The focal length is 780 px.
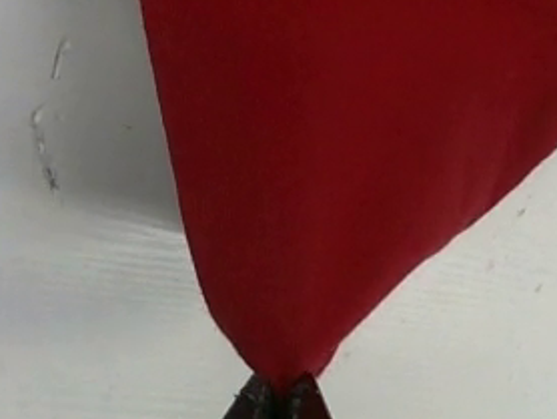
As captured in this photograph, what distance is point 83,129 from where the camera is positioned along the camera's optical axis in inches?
8.88

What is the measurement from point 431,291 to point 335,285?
1.49 inches

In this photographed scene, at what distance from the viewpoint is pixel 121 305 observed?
243mm

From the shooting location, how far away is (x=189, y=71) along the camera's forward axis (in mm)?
230

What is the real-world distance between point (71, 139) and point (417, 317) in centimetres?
13.1

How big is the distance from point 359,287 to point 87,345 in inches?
3.54

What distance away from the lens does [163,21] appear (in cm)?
22.5

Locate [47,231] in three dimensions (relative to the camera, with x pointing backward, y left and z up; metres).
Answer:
(-0.231, 0.067, -0.007)

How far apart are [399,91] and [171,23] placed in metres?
0.074

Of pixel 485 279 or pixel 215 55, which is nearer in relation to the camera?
pixel 215 55

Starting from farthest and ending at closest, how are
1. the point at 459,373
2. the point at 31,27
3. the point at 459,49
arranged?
the point at 459,373 > the point at 459,49 > the point at 31,27

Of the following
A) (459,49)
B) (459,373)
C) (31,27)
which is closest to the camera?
(31,27)

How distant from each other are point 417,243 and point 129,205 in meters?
0.096

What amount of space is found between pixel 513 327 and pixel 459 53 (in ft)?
0.340

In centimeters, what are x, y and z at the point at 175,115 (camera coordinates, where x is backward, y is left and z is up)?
(-23.2, 3.0, 2.7)

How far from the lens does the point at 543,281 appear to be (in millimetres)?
284

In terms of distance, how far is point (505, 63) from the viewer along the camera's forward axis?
25.8 cm

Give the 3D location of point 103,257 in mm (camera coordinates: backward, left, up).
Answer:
(-237, 52, -15)

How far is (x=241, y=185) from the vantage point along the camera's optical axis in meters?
0.241

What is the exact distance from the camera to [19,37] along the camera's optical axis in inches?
8.46

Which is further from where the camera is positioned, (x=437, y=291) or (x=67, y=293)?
(x=437, y=291)

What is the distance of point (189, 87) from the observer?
231mm
